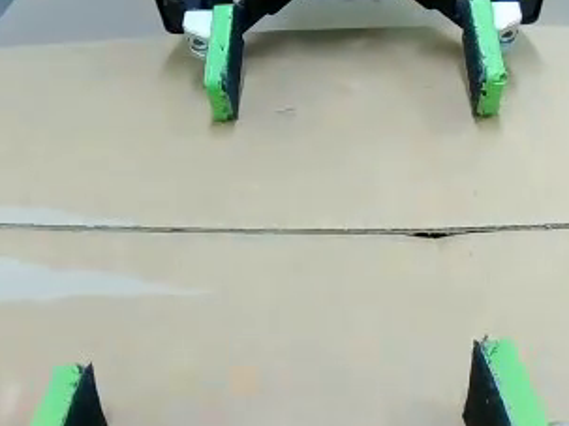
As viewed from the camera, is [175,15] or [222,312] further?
[175,15]

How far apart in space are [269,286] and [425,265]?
4.0 centimetres

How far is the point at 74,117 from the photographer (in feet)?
0.81

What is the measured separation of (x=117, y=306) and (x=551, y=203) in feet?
0.42

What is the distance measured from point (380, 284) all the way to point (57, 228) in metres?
0.10

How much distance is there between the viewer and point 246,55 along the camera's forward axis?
0.880 feet

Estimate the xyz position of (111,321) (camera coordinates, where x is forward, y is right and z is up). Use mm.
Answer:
(165, -43, -28)

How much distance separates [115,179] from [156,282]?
58 millimetres

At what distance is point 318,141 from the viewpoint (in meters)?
0.23

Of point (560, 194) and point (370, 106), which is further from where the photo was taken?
point (370, 106)

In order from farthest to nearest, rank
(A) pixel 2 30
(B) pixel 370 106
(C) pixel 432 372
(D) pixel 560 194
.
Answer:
1. (A) pixel 2 30
2. (B) pixel 370 106
3. (D) pixel 560 194
4. (C) pixel 432 372

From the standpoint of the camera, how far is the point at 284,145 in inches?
8.94

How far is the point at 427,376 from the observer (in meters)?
0.15

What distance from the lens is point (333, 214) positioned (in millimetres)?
202

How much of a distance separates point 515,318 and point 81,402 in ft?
0.33

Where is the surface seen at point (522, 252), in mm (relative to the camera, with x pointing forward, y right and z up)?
(174, 64, -11)

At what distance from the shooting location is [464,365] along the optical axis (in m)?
0.15

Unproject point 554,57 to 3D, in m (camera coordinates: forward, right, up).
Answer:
(0.255, 0.110, 0.061)

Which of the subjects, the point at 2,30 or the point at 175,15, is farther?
the point at 2,30

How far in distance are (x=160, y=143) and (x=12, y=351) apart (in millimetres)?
97

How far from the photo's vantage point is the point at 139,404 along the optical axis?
148 mm

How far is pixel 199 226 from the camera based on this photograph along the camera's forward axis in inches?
7.95

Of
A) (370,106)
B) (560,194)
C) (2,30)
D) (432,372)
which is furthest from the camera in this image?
(2,30)
